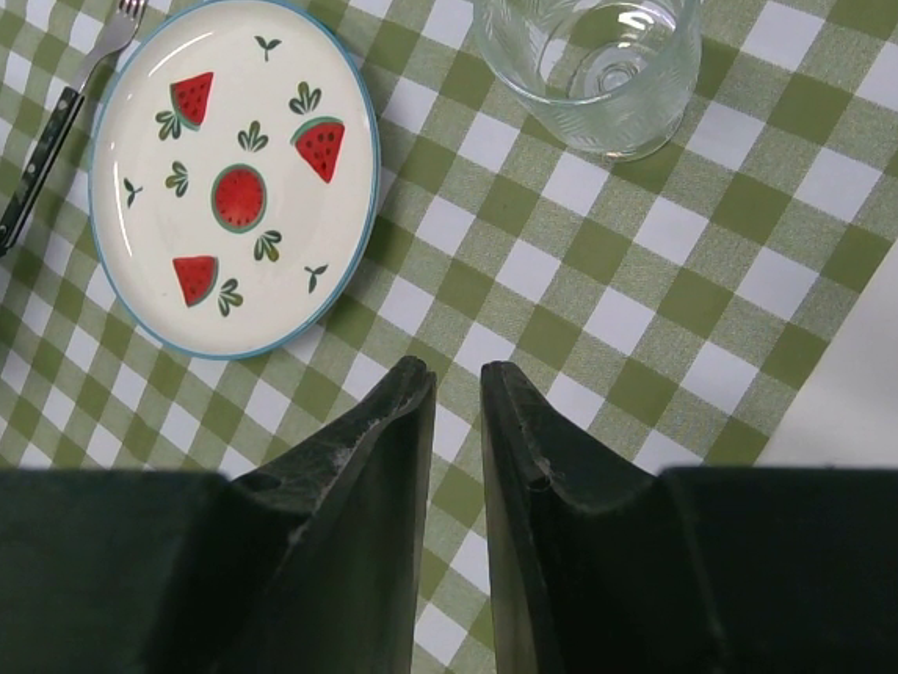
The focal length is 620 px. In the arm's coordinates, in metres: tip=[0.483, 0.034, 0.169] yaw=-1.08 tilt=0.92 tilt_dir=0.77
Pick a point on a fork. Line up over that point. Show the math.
Fork: pixel (116, 35)
Spot straight below the gripper: (572, 332)
Error right in the picture ≈ -0.299 m
Error up in the picture ≈ 0.188 m
Picture right, in the arm's axes = (cos(yaw), sin(yaw)) = (cos(-1.08), sin(-1.08)) = (0.471, -0.882)
Picture up, in the arm's axes = (-sin(yaw), cos(yaw)) = (0.882, 0.471)
Move = error right * picture right + error up * picture up = -0.299 * (0.471, -0.882) + 0.188 * (0.882, 0.471) = (0.025, 0.352) m
Target = tip + move = (0.483, 0.034) + (0.025, 0.352) = (0.508, 0.386) m
Distance to move = sqrt(0.025^2 + 0.352^2) = 0.353 m
Lined up already (within 0.02 m)? 0.353 >= 0.02, so no
